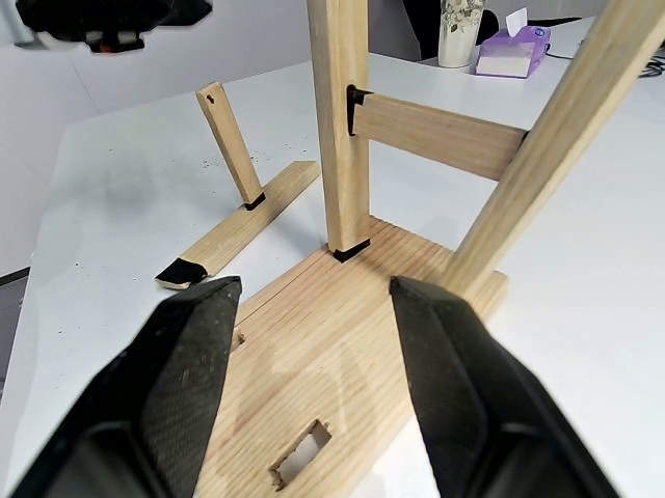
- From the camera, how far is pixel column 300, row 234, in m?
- 0.328 m
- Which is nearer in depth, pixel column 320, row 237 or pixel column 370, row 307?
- Pixel column 370, row 307
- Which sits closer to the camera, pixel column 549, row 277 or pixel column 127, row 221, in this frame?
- Pixel column 549, row 277
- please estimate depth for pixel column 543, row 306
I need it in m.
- 0.232 m
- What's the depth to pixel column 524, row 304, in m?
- 0.235 m
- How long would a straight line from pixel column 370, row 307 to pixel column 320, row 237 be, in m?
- 0.119 m
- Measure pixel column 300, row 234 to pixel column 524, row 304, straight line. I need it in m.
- 0.206 m
